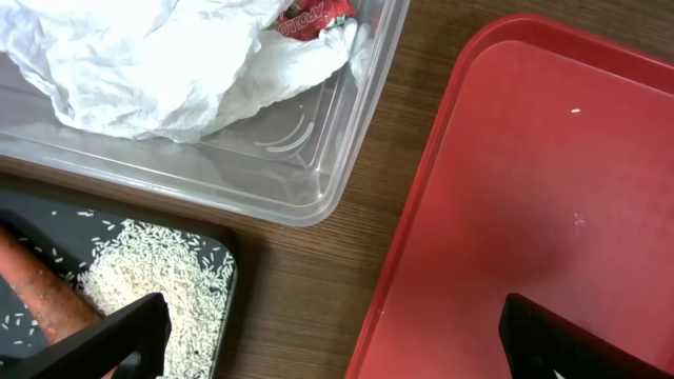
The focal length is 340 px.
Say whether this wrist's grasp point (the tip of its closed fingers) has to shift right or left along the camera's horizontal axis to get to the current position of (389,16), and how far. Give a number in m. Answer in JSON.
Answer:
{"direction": "right", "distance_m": 0.023}

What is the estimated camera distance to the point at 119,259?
0.258 metres

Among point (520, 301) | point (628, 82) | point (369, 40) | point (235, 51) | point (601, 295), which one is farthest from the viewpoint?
point (601, 295)

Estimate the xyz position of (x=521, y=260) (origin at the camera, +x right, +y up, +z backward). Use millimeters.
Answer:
(151, -57, -279)

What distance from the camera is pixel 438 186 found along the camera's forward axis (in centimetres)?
26.1

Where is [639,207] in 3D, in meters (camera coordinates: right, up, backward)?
(0.245, -0.014, -0.274)

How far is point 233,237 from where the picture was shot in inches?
10.43

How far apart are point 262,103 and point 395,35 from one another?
0.111m

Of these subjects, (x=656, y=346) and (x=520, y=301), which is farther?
(x=656, y=346)

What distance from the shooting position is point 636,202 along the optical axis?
0.273 meters

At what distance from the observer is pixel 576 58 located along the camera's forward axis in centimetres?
24.5

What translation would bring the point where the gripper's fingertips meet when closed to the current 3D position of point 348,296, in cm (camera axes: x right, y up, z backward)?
(0.9, -5.3, -18.5)

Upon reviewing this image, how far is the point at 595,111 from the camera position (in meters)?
0.256

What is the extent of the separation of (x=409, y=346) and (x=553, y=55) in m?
0.254

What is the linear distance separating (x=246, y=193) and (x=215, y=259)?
6.8cm

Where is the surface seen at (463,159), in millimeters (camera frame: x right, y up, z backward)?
(95, 24, -258)

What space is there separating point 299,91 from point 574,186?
0.739 feet

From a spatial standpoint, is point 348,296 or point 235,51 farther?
point 348,296

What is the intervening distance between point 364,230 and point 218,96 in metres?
0.146

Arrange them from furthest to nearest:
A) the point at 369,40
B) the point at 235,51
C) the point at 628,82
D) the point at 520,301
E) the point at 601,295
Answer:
the point at 601,295 → the point at 628,82 → the point at 369,40 → the point at 235,51 → the point at 520,301

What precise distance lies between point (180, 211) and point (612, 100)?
33.7cm

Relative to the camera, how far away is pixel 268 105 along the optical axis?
0.749 feet

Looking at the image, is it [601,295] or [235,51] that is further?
[601,295]

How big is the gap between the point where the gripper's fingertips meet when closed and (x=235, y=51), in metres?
0.139

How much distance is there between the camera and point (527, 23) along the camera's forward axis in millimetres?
229

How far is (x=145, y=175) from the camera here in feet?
0.628

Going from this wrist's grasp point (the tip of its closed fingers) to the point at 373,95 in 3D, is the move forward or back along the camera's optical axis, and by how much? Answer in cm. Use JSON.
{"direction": "forward", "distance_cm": 5.6}
